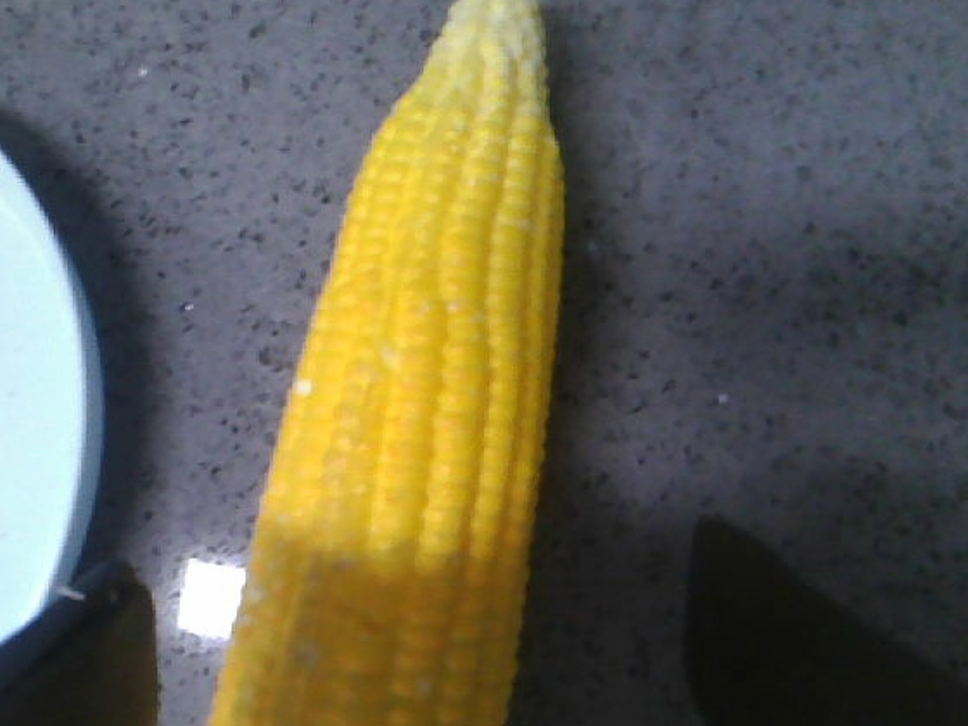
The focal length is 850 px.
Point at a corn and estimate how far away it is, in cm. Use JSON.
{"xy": [363, 699], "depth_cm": 13.3}
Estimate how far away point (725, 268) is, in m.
0.176
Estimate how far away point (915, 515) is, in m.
0.160
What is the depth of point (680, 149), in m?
0.182
